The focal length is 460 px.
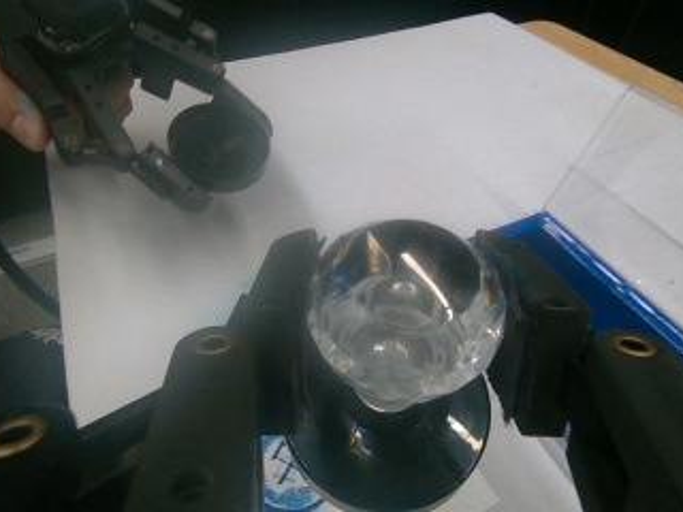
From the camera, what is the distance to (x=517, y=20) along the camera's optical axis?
136.8 cm

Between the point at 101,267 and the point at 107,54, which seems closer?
the point at 107,54

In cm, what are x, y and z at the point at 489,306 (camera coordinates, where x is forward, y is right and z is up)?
(8.2, 2.7, -0.9)

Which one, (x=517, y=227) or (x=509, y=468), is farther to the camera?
(x=517, y=227)

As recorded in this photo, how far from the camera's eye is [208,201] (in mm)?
238

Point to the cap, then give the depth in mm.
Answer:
[220,146], 245 mm

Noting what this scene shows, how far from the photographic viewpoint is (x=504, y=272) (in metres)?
0.09

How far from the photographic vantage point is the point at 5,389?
265 millimetres

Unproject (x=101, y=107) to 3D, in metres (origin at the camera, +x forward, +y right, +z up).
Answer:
(0.224, -0.114, 0.071)

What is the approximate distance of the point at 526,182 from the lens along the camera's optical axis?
0.33 m

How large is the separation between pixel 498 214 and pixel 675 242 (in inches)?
4.38

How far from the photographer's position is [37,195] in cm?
122.4

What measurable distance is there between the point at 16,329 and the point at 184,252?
3.259ft

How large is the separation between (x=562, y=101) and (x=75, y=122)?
38.2 cm

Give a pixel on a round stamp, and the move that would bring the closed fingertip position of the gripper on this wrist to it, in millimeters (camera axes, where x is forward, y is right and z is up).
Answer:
(408, 353), offset (-33, -1, -8)

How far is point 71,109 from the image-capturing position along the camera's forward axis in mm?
233

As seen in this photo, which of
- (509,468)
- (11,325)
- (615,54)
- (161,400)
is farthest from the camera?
(11,325)

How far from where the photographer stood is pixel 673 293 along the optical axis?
0.26 meters

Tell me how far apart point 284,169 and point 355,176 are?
5.1cm
